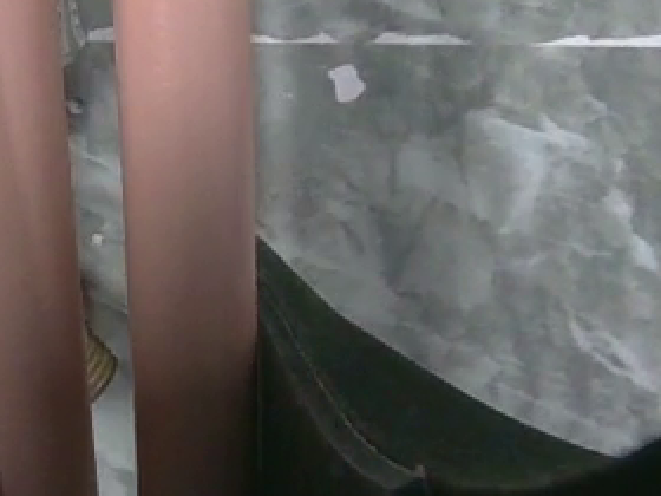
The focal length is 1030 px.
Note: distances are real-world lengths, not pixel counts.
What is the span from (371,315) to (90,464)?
11.1 cm

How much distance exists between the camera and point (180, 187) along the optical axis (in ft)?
0.32

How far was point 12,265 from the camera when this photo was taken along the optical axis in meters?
0.10

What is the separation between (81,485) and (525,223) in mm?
123

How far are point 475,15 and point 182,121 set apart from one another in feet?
0.37

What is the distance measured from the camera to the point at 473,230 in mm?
213

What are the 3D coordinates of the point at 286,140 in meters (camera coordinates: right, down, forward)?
(-0.009, -0.021, 0.204)

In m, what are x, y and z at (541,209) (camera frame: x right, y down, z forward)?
(0.039, -0.008, 0.211)

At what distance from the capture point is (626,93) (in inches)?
7.98

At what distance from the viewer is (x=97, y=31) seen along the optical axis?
0.19 meters

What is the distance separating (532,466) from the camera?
72mm

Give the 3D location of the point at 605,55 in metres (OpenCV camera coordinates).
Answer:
(0.049, -0.036, 0.200)

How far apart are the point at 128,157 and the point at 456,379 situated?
0.461 feet

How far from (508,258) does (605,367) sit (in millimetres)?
30

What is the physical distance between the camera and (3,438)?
0.10 metres

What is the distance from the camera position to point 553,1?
195 mm

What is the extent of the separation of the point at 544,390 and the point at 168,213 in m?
0.14

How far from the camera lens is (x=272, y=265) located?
12.5 centimetres
